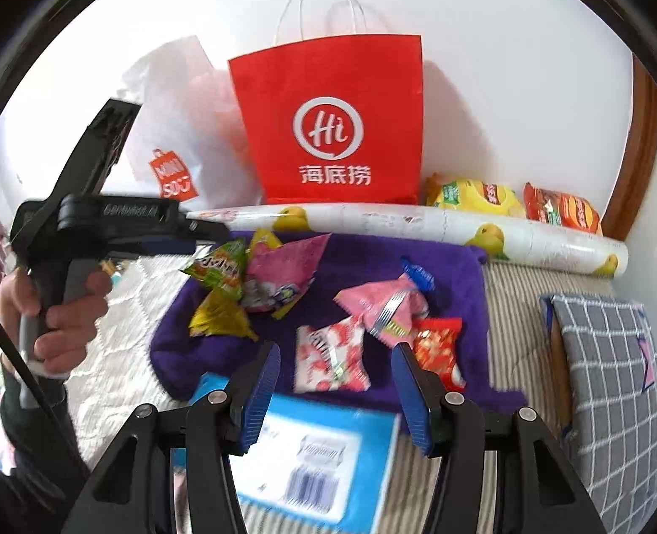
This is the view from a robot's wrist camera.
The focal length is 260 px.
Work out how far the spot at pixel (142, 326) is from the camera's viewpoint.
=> It's 30.2 centimetres away.
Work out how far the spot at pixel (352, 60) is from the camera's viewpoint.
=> It's 21.3 centimetres away.
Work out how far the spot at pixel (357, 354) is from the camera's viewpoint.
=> It's 20.6 centimetres away.
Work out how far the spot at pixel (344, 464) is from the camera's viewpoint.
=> It's 12.6 centimetres away.
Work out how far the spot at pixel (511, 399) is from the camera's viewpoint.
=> It's 14.5 centimetres away.
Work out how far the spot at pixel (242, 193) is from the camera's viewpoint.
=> It's 38.6 centimetres away.
